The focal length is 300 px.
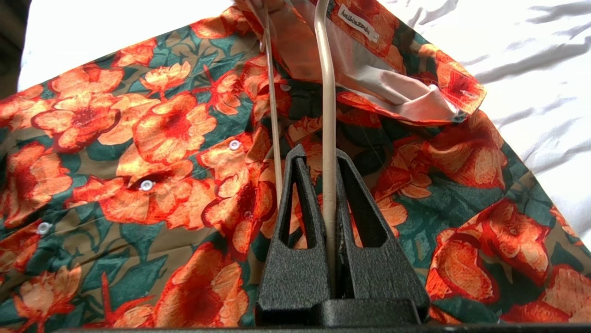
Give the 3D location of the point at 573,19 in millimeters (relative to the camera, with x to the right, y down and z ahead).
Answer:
(376, -201, 404)

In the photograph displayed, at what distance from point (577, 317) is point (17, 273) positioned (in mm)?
494

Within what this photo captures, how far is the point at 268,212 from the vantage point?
29.6 centimetres

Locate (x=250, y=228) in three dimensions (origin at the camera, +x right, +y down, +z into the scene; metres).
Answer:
(-0.047, 0.061, 0.293)

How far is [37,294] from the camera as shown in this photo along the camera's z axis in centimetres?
28.2

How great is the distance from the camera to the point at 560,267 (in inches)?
9.49

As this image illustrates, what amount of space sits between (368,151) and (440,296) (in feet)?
0.483

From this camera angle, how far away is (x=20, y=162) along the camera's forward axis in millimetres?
341

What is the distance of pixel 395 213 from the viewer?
0.952ft

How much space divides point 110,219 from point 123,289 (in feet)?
0.259

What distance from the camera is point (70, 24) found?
0.484 meters

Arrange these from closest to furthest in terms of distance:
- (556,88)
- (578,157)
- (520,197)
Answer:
(520,197)
(578,157)
(556,88)

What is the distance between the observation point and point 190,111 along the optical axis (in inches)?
15.00

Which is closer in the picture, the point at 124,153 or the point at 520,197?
the point at 520,197

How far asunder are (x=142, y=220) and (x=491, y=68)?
0.453 m

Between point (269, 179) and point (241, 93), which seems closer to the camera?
point (269, 179)

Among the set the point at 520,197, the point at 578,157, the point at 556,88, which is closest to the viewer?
the point at 520,197

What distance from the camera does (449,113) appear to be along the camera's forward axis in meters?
0.270

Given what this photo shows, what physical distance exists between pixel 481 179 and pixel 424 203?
0.054 metres

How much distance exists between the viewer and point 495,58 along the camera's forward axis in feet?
1.251

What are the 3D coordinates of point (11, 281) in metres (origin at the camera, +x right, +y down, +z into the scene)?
(-0.277, 0.111, 0.284)

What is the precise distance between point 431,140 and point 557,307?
0.549 ft
